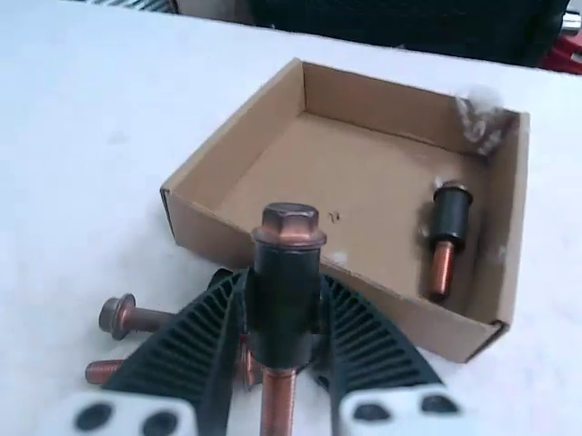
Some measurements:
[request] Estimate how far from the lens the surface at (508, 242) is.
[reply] 7 inches
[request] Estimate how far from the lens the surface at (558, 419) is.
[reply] 7 inches
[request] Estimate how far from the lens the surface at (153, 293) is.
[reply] 9 inches
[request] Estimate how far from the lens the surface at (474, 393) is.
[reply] 7 inches
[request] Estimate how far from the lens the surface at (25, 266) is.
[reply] 9 inches
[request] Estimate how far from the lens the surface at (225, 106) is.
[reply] 13 inches
